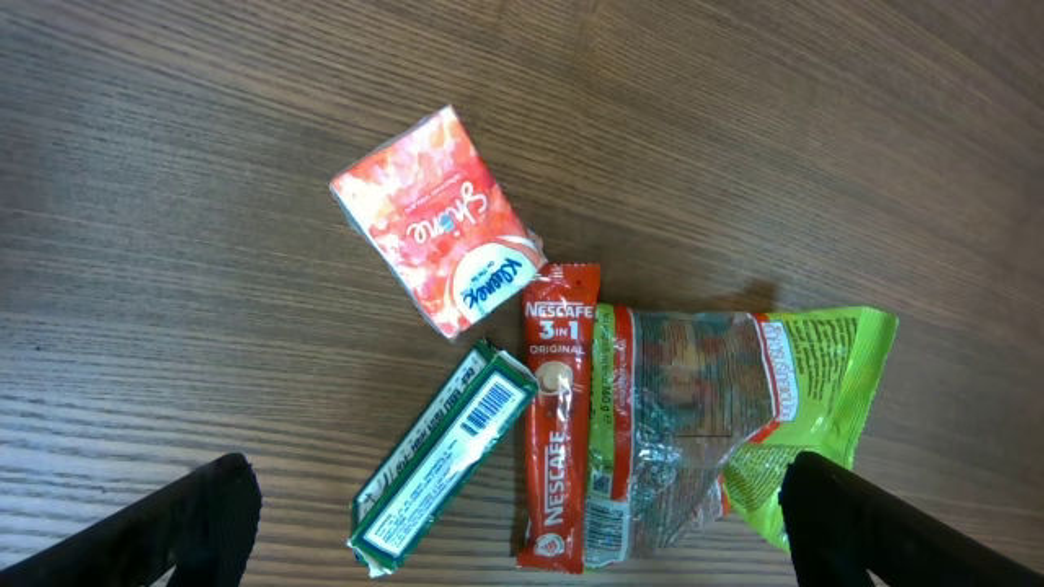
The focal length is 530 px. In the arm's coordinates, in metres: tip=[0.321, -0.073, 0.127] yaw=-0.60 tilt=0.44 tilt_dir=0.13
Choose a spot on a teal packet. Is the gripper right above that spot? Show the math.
Teal packet: pixel (397, 483)
Where the gripper would land: (411, 320)
Error right in the image ≈ -0.011 m
Error up in the image ≈ -0.057 m
Image right, in the arm's axes = (cos(yaw), sin(yaw)) = (cos(-0.60), sin(-0.60)) = (0.825, -0.565)
Image up, in the arm's axes = (-sin(yaw), cos(yaw)) = (0.565, 0.825)
Move = error right · image right + error up · image up = -0.011 · (0.825, -0.565) + (-0.057) · (0.565, 0.825) = (-0.041, -0.041) m
Target = tip + move = (0.321, -0.073) + (-0.041, -0.041) = (0.280, -0.114) m
Length of the move = √((-0.041)² + (-0.041)²) = 0.058 m
Lined up (within 0.02 m)? 0.058 ≥ 0.02, so no
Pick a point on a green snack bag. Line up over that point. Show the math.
Green snack bag: pixel (827, 344)
Where the gripper would land: (411, 320)
Error right in the image ≈ 0.197 m
Error up in the image ≈ -0.017 m
Image right, in the arm's axes = (cos(yaw), sin(yaw)) = (cos(-0.60), sin(-0.60)) = (0.825, -0.565)
Image up, in the arm's axes = (-sin(yaw), cos(yaw)) = (0.565, 0.825)
Move = error right · image right + error up · image up = 0.197 · (0.825, -0.565) + (-0.017) · (0.565, 0.825) = (0.153, -0.125) m
Target = tip + move = (0.321, -0.073) + (0.153, -0.125) = (0.474, -0.198) m
Length of the move = √(0.153² + (-0.125)²) = 0.198 m
Lined up before the move (within 0.02 m)? 0.198 ≥ 0.02, so no
